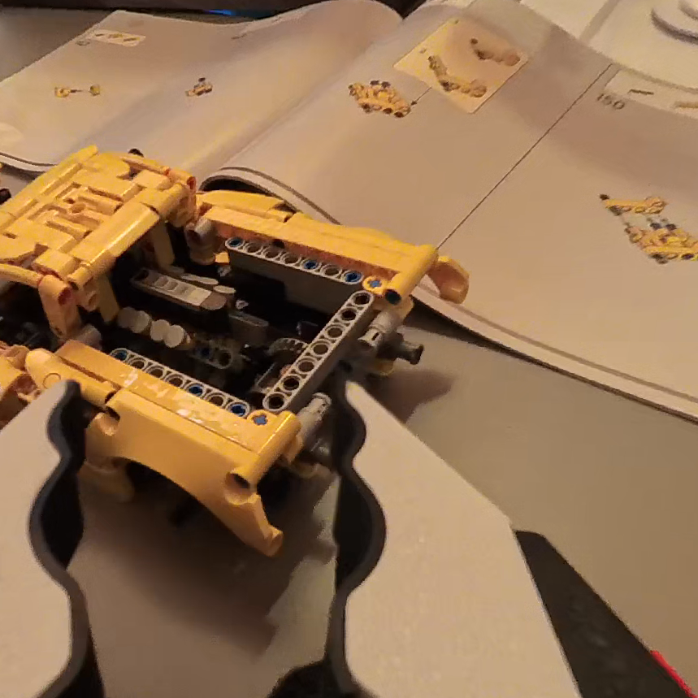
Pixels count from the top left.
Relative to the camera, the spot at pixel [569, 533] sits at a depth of 20 centimeters.
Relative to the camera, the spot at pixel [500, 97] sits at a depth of 35 centimeters.
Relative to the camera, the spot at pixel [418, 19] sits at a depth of 38 centimeters.
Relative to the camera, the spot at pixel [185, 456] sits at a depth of 17 centimeters.
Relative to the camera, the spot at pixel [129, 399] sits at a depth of 18 centimeters.
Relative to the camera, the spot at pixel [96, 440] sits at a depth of 19 centimeters.
